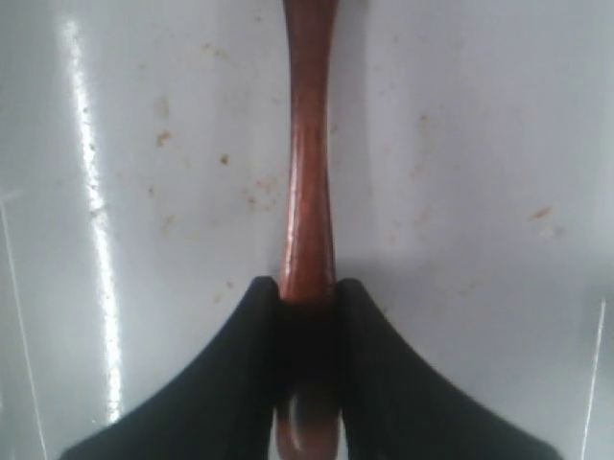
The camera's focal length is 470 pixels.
Can you tell how much farther the camera is from the spot at pixel <445, 318> than from the spot at pixel <140, 417>?
(A) 11.8 centimeters (B) 7.2 centimeters (C) 19.5 centimeters (D) 4.4 centimeters
B
